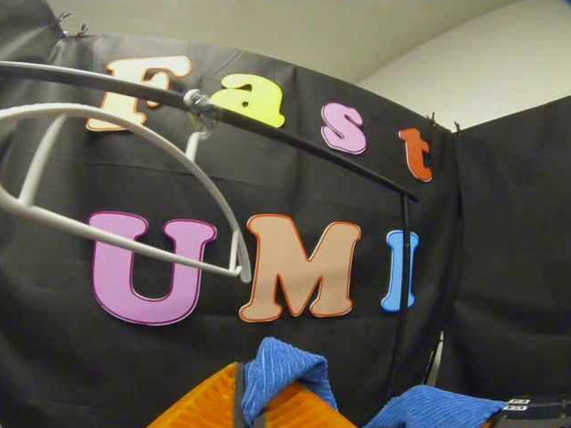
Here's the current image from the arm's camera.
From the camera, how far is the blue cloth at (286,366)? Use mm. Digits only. 116
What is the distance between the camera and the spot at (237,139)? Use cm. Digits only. 72.6
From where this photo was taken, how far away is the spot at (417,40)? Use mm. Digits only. 1694
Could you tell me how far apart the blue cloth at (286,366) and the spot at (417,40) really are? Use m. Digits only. 2.519
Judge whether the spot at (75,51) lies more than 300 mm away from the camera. yep
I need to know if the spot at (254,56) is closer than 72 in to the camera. yep
